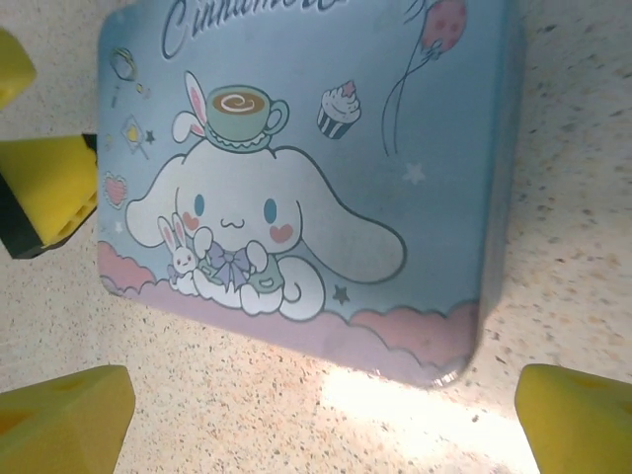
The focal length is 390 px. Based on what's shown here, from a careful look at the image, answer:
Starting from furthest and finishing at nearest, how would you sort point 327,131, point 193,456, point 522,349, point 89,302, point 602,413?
1. point 89,302
2. point 193,456
3. point 522,349
4. point 327,131
5. point 602,413

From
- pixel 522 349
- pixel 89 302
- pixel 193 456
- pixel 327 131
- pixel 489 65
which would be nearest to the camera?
pixel 489 65

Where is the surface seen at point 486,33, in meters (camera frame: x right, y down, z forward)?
(0.040, -0.049, 0.090)

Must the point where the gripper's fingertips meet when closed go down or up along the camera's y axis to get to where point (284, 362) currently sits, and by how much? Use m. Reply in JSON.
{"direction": "down", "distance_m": 0.037}

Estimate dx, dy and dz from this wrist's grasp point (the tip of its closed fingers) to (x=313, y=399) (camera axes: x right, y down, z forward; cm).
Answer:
(-0.4, 5.4, 12.3)

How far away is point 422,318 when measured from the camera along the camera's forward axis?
0.104 meters

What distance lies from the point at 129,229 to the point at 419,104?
13.6 centimetres

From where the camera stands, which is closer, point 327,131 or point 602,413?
point 602,413

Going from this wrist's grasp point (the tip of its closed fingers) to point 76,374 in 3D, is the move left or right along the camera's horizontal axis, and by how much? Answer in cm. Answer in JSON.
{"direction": "left", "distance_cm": 5.6}

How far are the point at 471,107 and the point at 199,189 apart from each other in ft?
0.323

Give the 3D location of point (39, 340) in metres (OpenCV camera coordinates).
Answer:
(-0.287, 0.102, 0.394)

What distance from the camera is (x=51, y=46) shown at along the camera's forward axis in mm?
347

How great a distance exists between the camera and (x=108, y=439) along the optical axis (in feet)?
0.280

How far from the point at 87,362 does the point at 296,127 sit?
334 mm

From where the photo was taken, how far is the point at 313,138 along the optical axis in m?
0.118

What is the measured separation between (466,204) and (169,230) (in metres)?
0.116

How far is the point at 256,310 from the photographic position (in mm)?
136

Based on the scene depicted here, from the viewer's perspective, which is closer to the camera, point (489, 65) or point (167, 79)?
point (489, 65)

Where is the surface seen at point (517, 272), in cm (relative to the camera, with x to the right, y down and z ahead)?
(8.2, 1.3, 15.8)

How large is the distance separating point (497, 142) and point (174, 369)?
266 mm

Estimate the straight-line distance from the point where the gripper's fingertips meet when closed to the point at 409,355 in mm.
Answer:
28

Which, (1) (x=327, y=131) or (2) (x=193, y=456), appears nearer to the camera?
(1) (x=327, y=131)

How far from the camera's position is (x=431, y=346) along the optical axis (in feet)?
0.338

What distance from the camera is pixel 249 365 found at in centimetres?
24.1

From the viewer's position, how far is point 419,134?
10.1 cm

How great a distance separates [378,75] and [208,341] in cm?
21.1

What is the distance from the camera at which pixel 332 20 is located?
11.2cm
